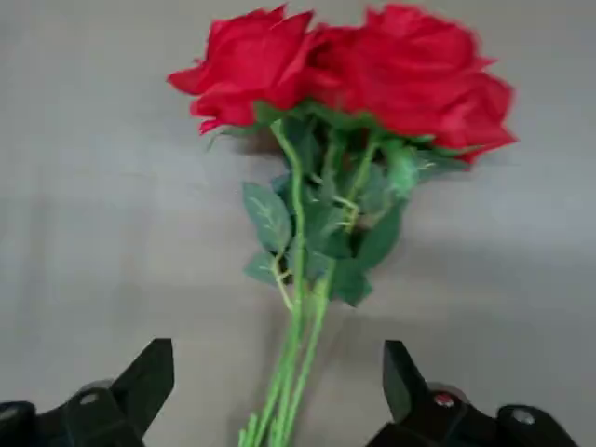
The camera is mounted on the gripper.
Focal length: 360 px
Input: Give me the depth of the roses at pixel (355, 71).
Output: 0.178 m
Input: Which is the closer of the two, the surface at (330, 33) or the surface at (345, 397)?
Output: The surface at (330, 33)
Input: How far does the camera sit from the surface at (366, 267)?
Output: 0.270 m
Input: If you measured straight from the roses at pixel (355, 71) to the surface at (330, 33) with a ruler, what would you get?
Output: 0.027 m
